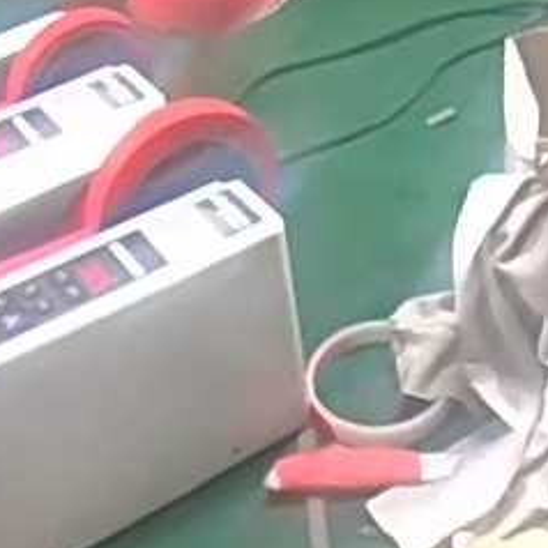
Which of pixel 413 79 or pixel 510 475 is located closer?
pixel 510 475

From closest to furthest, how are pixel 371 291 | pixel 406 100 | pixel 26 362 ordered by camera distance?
pixel 26 362, pixel 371 291, pixel 406 100

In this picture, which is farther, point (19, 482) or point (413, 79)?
point (413, 79)

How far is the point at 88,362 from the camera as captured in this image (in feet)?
2.08

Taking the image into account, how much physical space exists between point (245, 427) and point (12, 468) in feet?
0.43

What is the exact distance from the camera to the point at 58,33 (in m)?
0.78

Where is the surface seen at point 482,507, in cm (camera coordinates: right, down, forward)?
(10.6, 11.8, 66.8)

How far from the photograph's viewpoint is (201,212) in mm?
657

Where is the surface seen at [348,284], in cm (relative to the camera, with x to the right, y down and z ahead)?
(4.8, 0.7, 84.2)

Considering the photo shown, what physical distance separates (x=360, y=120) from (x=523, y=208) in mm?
279

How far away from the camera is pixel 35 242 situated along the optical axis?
0.68 metres

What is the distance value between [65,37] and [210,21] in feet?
0.90

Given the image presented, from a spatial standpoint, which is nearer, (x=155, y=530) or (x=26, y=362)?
(x=26, y=362)

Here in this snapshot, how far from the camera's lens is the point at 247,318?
67.1cm

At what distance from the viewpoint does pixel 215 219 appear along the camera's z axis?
647mm

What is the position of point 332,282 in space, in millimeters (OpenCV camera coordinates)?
(38, 5, 841)

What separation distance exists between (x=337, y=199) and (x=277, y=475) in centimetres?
24.7

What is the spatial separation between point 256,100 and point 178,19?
0.15m

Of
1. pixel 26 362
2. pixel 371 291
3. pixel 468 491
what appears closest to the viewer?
pixel 26 362

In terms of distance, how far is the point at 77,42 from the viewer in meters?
0.78

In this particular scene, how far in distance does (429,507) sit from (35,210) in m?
0.26

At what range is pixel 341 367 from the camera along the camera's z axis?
2.489 ft

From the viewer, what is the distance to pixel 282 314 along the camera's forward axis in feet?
2.24
